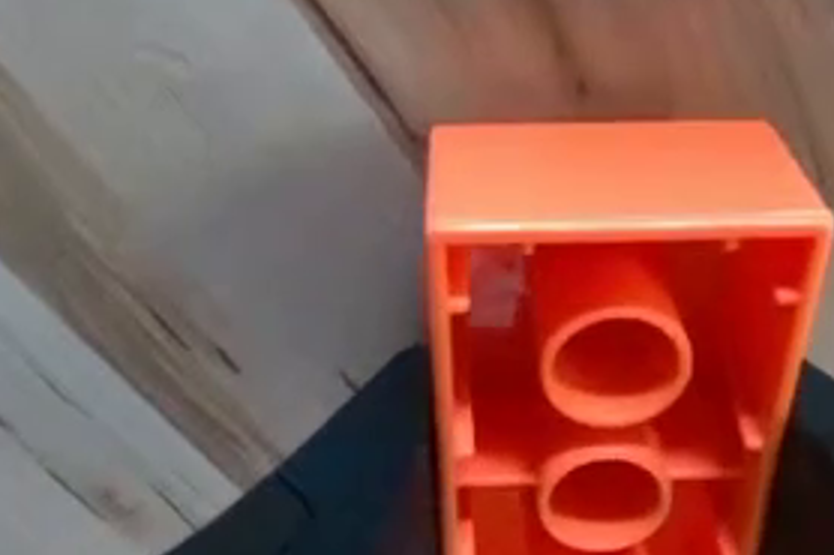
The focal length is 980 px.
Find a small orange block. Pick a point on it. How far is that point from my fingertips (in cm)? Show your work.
Where the fingertips would meet: pixel (585, 389), depth ≈ 10.9 cm
Small orange block: pixel (628, 238), depth ≈ 7.2 cm
Ahead = object depth - fingertip depth = 7.2 - 10.9 = -3.7 cm
Right of the fingertips ≈ 0.0 cm
Down from the fingertips ≈ -1.7 cm
Total distance = √(ahead² + right² + down²) = √((-3.7)² + 0.0² + (-1.7)²) = 4.1 cm
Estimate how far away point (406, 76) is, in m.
0.091
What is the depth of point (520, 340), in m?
0.091
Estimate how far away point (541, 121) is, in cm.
9.3
